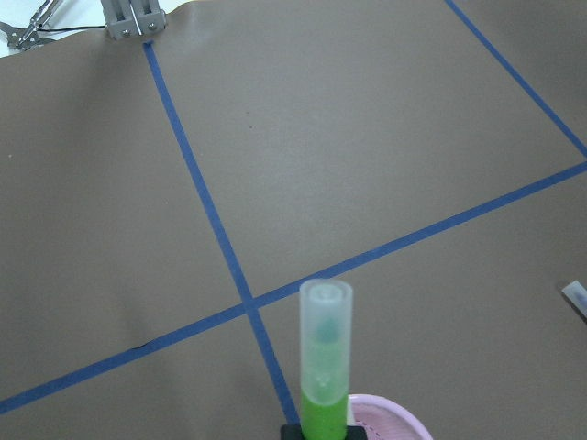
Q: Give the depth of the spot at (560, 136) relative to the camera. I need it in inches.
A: Approximately 18.5 inches.
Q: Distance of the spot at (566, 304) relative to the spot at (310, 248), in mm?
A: Approximately 234 millimeters.
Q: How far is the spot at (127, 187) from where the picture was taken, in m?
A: Approximately 0.427 meters.
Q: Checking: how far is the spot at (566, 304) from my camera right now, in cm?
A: Approximately 38.0 centimeters.
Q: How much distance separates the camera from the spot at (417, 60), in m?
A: Approximately 0.521 meters.
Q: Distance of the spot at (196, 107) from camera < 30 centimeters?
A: No.
